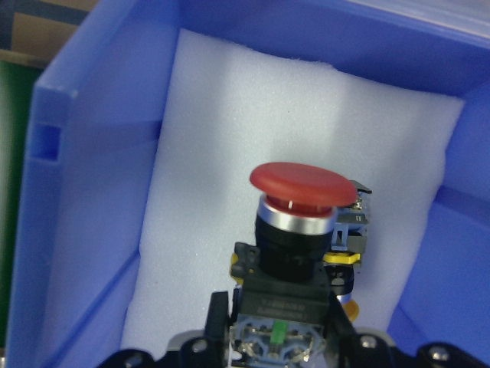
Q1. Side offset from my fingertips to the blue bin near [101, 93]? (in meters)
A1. left by 0.061

